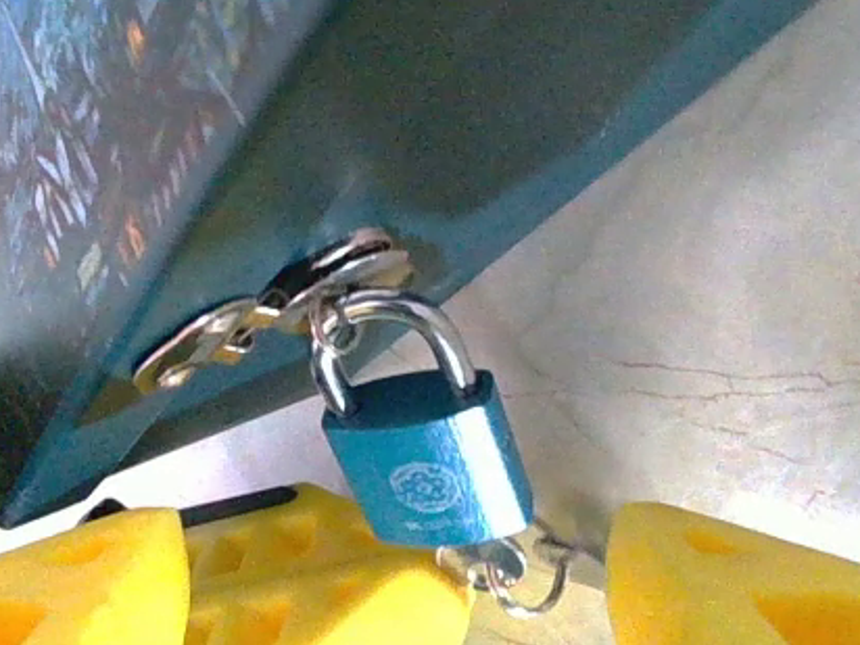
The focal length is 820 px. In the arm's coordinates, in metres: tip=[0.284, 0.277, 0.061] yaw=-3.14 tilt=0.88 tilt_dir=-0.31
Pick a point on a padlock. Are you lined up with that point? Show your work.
Padlock: pixel (431, 456)
Spot straight below the gripper: (512, 486)
Gap right in the image ≈ -0.008 m
Gap up in the image ≈ 0.004 m
Image right, in the arm's axes = (cos(yaw), sin(yaw)) = (cos(-3.14), sin(-3.14)) = (-1.000, -0.002)
Image up, in the arm's axes = (-sin(yaw), cos(yaw)) = (0.002, -1.000)
Move = gap right · image right + gap up · image up = -0.008 · (-1.000, -0.002) + 0.004 · (0.002, -1.000) = (0.008, -0.004) m
New position = tip + move = (0.284, 0.277) + (0.008, -0.004) = (0.292, 0.273) m
Distance to move = √(0.008² + (-0.004)²) = 0.009 m
Lined up (within 0.02 m)? 0.009 < 0.02, so yes
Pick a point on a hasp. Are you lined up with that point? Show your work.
Hasp: pixel (270, 316)
Spot straight below the gripper: (512, 486)
Gap right in the image ≈ -0.018 m
Gap up in the image ≈ 0.024 m
Image right, in the arm's axes = (cos(yaw), sin(yaw)) = (cos(-3.14), sin(-3.14)) = (-1.000, -0.002)
Image up, in the arm's axes = (-sin(yaw), cos(yaw)) = (0.002, -1.000)
Move = gap right · image right + gap up · image up = -0.018 · (-1.000, -0.002) + 0.024 · (0.002, -1.000) = (0.018, -0.024) m
New position = tip + move = (0.284, 0.277) + (0.018, -0.024) = (0.302, 0.253) m
Distance to move = √(0.018² + (-0.024)²) = 0.030 m
Lined up (within 0.02 m)? 0.030 ≥ 0.02, so no
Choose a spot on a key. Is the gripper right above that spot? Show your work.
Key: pixel (518, 575)
Spot straight below the gripper: (512, 486)
Gap right in the image ≈ -0.012 m
Gap up in the image ≈ -0.028 m
Image right, in the arm's axes = (cos(yaw), sin(yaw)) = (cos(-3.14), sin(-3.14)) = (-1.000, -0.002)
Image up, in the arm's axes = (-sin(yaw), cos(yaw)) = (0.002, -1.000)
Move = gap right · image right + gap up · image up = -0.012 · (-1.000, -0.002) + (-0.028) · (0.002, -1.000) = (0.012, 0.028) m
New position = tip + move = (0.284, 0.277) + (0.012, 0.028) = (0.296, 0.305) m
Distance to move = √(0.012² + 0.028²) = 0.030 m
Lined up (within 0.02 m)? 0.030 ≥ 0.02, so no
